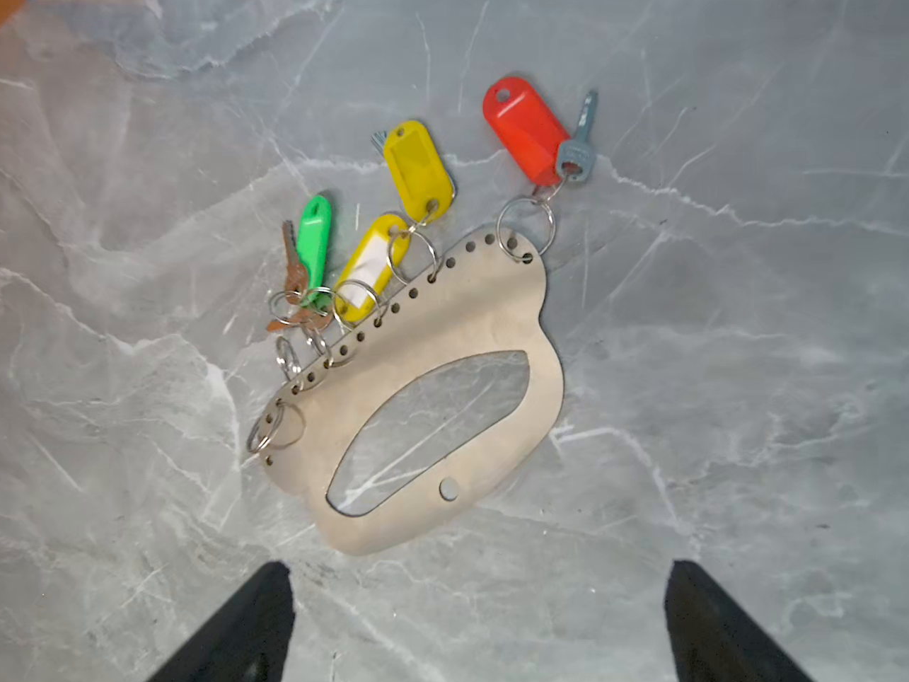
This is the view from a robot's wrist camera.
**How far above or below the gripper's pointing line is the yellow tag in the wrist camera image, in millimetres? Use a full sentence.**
Viewed through the wrist-mounted camera, the yellow tag is displaced vertically from the gripper's boresight by 46 mm up.

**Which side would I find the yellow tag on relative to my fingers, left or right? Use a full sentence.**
For alignment with the yellow tag, the direction of travel is left.

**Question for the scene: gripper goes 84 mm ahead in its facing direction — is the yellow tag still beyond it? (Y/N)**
Y

